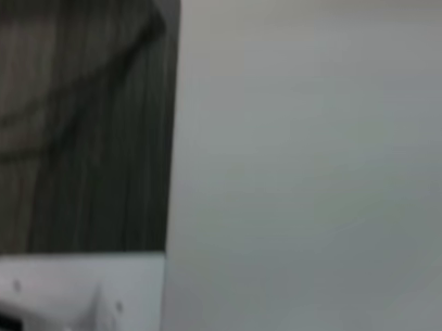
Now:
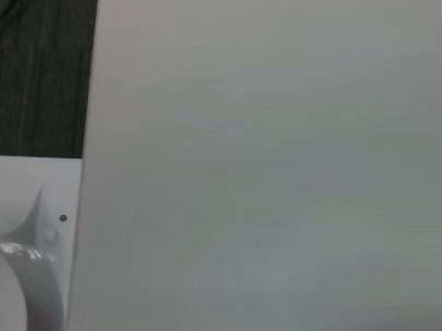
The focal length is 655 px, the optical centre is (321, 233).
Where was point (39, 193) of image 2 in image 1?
[98, 287]
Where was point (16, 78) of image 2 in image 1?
[72, 192]
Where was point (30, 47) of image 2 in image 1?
[85, 164]
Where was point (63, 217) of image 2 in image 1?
[119, 306]
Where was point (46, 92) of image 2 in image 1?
[98, 202]
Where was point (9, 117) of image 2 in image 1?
[66, 226]
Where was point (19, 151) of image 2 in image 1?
[75, 255]
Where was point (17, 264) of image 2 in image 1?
out of view
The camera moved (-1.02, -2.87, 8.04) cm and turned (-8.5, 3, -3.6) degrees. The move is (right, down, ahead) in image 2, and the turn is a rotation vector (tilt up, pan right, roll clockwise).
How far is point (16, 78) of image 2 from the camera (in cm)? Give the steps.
In image 1: (72, 192)
Lens distortion: too large to triangulate
Depth by eye ≈ 106.2 cm
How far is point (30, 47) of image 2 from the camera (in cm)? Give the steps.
In image 1: (85, 164)
Lens distortion: too large to triangulate
Depth by eye ≈ 107.1 cm
